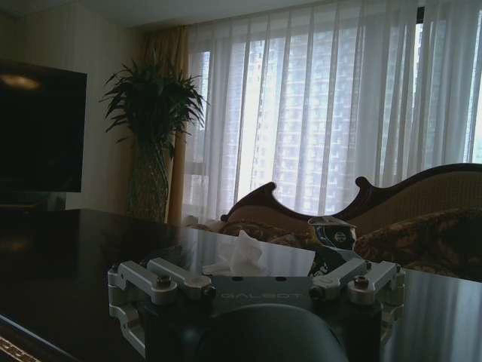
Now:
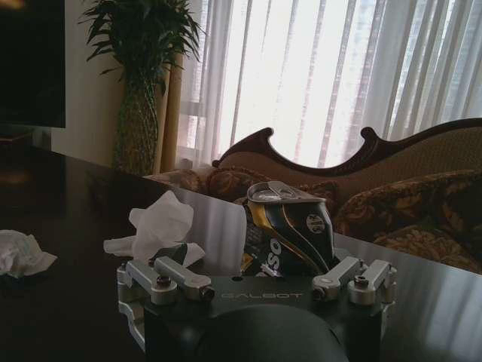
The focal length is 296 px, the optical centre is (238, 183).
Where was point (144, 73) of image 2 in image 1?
[155, 140]
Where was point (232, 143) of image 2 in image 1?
[236, 198]
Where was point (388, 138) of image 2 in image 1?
[380, 185]
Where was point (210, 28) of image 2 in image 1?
[210, 98]
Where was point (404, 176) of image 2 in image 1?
[400, 218]
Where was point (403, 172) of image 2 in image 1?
[398, 214]
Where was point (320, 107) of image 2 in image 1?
[315, 161]
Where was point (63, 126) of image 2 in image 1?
[79, 190]
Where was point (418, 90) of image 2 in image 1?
[400, 142]
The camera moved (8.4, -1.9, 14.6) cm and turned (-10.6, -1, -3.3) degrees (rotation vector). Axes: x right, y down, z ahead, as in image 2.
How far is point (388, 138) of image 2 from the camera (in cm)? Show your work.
Match in image 1: (380, 185)
Lens distortion: small
With the camera's turn undone = (380, 185) rotated by (10.6, 1, 3.3) degrees = (390, 138)
Shift in x = 390 - 388 = 2 px, too small to triangulate
Depth ≈ 196.1 cm
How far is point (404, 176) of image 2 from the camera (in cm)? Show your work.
Match in image 1: (400, 218)
Lens distortion: small
With the camera's turn undone = (400, 218) rotated by (10.6, 1, 3.3) degrees = (405, 173)
Shift in y = 173 - 176 = -3 px, too small to triangulate
Depth ≈ 136.7 cm
